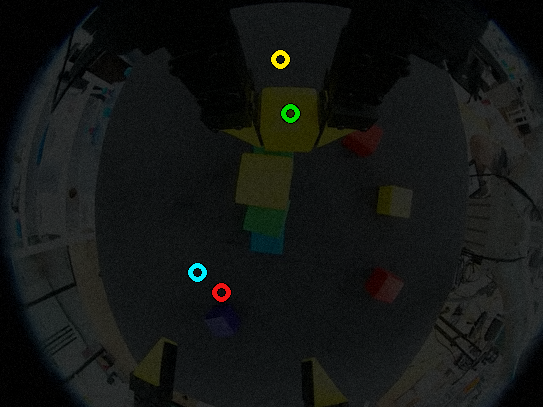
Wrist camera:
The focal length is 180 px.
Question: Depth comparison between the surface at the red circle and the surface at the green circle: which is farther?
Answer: The surface at the red circle

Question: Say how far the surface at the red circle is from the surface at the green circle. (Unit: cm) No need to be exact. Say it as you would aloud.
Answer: Twenty-one centimetres

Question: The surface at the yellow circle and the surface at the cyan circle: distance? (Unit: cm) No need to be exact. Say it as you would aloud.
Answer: Thirty centimetres

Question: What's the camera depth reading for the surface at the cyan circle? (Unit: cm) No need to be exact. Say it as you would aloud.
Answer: Twenty centimetres

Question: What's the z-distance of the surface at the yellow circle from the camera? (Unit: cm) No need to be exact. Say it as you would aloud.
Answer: Eighteen centimetres

